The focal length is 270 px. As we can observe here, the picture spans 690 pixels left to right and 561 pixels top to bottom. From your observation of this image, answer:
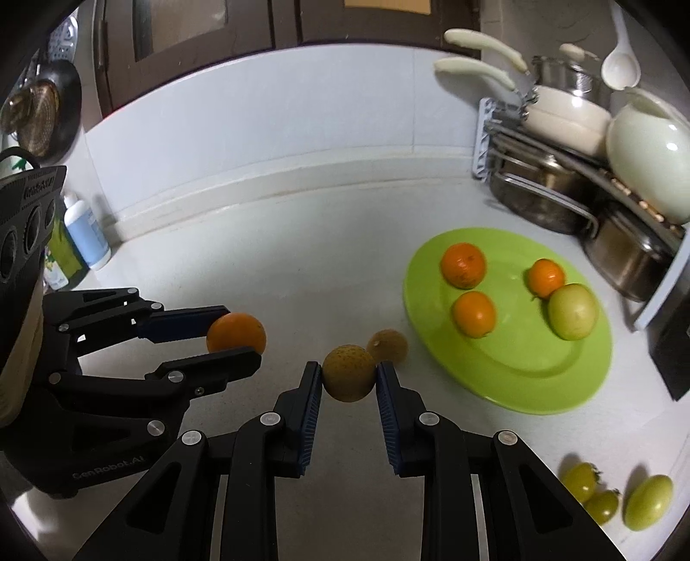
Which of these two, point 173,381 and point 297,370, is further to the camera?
point 297,370

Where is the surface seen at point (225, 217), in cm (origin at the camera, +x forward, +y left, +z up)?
(37.7, 19.6, 12.4)

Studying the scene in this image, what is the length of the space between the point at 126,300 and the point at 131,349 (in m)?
0.140

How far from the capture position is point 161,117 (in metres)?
0.272

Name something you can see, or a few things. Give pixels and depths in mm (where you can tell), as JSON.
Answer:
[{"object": "green plate", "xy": [517, 371], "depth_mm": 167}, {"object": "bottle", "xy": [86, 231]}, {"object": "brown fruit", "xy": [348, 373], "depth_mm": 108}]

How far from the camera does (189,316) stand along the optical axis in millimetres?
130

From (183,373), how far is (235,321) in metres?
0.045

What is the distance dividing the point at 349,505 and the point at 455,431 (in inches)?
4.06

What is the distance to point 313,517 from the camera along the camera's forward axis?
0.116 meters

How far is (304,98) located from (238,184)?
176 mm

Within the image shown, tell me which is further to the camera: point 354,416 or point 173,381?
point 354,416

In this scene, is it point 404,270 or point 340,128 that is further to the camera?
point 340,128

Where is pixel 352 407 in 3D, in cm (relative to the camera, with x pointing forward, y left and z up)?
(16.8, -0.3, -7.5)

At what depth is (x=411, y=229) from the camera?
317 mm

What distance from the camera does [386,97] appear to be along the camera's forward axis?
0.336 m

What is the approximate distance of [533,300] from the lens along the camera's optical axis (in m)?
0.216

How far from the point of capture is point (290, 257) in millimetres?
289

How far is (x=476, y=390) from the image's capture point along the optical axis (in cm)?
14.9
